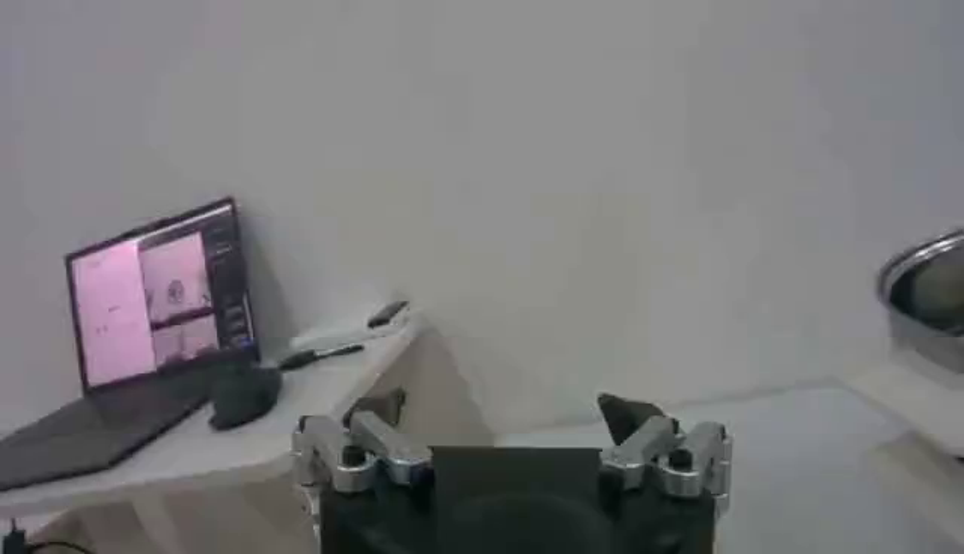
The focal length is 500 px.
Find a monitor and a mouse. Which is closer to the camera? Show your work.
Monitor: pixel (158, 283), depth ≈ 79.2 cm
Mouse: pixel (246, 392), depth ≈ 52.7 cm
Compare the depths: 52.7 < 79.2
Answer: mouse
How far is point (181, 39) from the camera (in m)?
0.732
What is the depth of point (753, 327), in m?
0.621
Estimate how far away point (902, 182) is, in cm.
54.7
